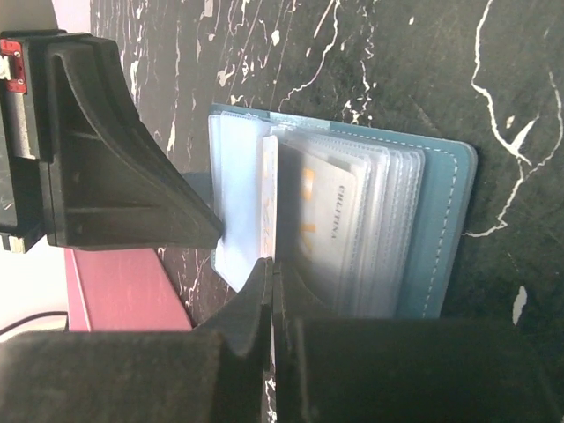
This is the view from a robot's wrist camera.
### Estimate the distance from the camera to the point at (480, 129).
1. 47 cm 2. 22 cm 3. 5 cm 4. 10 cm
4

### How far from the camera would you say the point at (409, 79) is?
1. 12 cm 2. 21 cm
1

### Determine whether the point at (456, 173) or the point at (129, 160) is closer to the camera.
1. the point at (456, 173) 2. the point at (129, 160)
1

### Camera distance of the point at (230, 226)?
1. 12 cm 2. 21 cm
2

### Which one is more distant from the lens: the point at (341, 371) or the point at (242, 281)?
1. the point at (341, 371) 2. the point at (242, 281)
2

